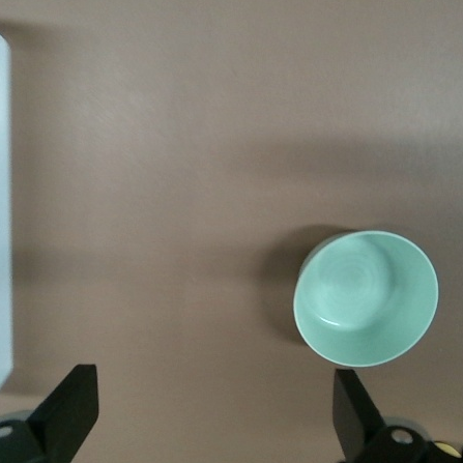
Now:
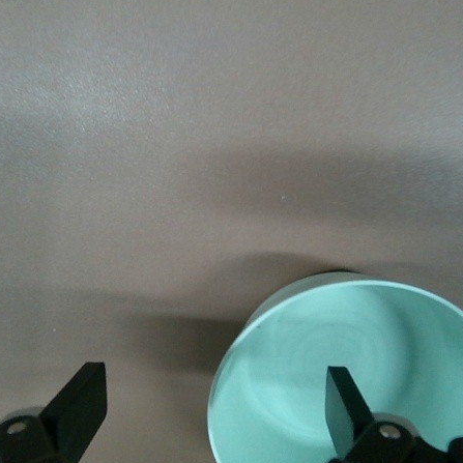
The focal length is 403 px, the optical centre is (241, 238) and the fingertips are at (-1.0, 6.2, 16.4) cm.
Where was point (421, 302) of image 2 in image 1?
[395, 243]
